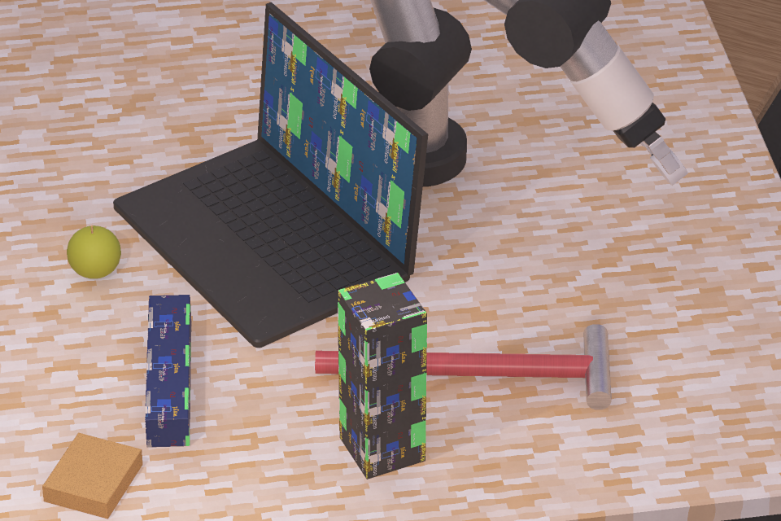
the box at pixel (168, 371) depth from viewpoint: 3.1 metres
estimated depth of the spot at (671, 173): 3.2 metres
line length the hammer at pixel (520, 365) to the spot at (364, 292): 0.3 metres
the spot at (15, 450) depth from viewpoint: 3.0 metres
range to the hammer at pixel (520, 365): 3.1 metres
